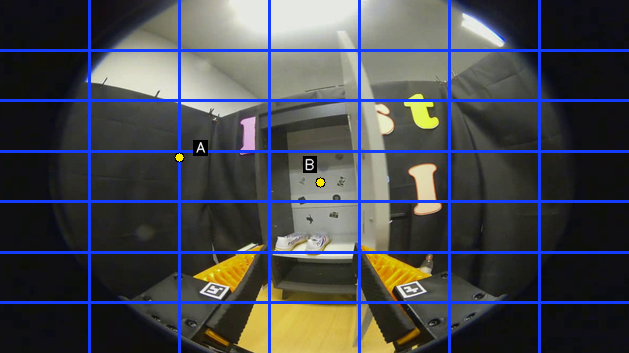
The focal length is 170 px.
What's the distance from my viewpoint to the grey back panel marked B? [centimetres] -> 82.7
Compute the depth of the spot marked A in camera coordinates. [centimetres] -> 83.6
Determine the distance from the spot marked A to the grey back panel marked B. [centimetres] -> 88.3
